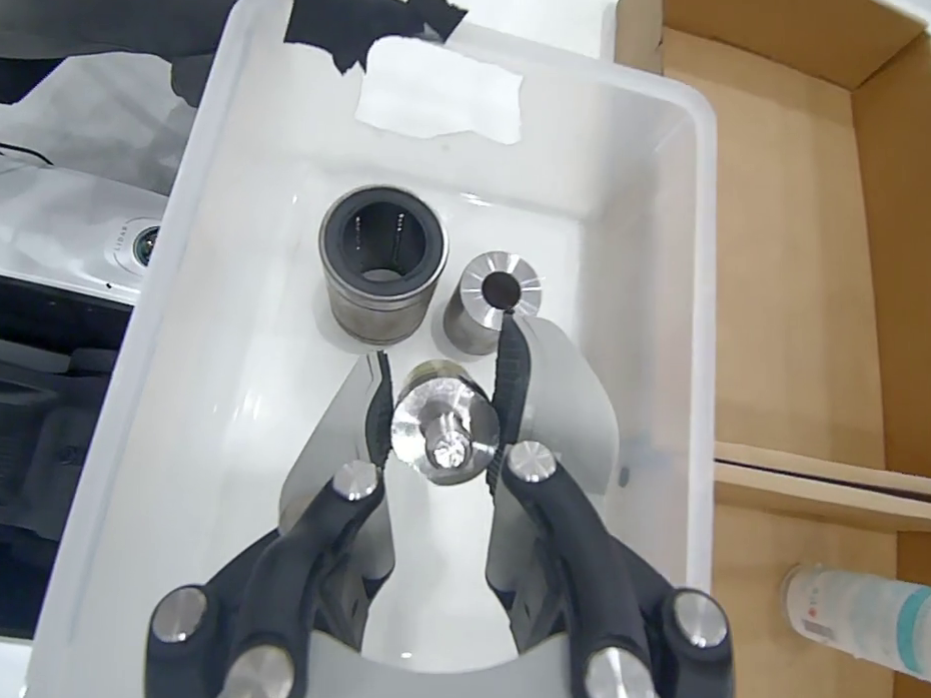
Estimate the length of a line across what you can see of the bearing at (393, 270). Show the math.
Actual span ≈ 4.8 cm
Edge pixels: (320, 243), (434, 285)
Span in pixels = √((434 - 320)² + (285 - 243)²) = 121 px
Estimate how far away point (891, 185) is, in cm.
31.8
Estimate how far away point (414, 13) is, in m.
0.183
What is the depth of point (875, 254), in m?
0.321
